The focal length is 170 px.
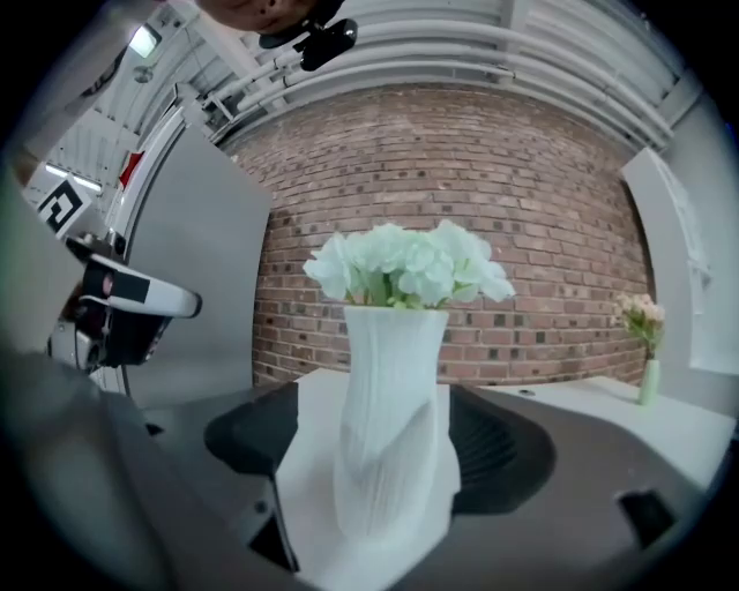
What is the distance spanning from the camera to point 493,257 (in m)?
0.539

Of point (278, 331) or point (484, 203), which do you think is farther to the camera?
point (278, 331)

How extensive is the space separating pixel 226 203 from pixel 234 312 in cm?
40.2

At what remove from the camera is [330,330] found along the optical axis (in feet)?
2.120

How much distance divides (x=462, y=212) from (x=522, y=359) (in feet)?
1.897

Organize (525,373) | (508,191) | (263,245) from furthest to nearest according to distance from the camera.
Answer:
(263,245) → (508,191) → (525,373)

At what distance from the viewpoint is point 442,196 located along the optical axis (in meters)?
0.599

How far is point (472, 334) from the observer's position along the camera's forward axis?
533 mm

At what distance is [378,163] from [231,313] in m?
0.873

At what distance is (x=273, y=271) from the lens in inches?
28.91

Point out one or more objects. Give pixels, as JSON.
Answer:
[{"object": "white ribbed ceiling", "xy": [554, 47]}]

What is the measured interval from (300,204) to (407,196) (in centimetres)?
48.7

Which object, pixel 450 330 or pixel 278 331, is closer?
pixel 450 330

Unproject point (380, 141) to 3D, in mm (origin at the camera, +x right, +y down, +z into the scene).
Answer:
(49, -755, 685)

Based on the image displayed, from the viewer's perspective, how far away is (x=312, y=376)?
56.1 centimetres

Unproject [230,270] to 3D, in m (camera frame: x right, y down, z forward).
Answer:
(-0.513, -0.093, 0.536)

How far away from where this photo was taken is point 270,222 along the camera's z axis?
0.770 m

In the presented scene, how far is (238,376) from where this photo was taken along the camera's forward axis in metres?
0.574
